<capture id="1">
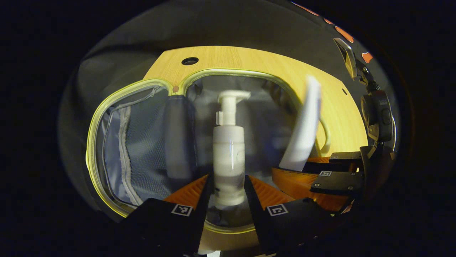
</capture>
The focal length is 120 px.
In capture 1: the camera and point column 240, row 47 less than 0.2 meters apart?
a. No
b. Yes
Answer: a
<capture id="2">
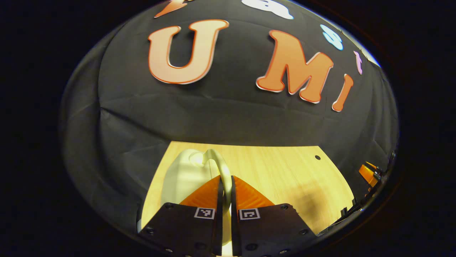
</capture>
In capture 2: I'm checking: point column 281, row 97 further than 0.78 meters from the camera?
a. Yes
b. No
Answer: b
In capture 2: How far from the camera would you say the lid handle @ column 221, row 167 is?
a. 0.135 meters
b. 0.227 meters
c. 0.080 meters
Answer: a
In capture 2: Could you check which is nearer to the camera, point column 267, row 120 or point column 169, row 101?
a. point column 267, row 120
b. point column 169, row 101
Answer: b
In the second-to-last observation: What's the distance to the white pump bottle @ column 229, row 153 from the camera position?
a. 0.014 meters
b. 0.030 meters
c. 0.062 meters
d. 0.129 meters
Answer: d
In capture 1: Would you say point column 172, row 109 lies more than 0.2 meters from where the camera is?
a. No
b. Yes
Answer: a
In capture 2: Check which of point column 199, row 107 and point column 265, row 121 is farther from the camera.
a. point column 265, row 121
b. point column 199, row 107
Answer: a
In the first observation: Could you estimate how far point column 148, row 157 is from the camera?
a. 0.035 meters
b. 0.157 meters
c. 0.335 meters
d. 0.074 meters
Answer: b
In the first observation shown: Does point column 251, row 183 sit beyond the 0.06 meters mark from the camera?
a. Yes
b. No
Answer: a
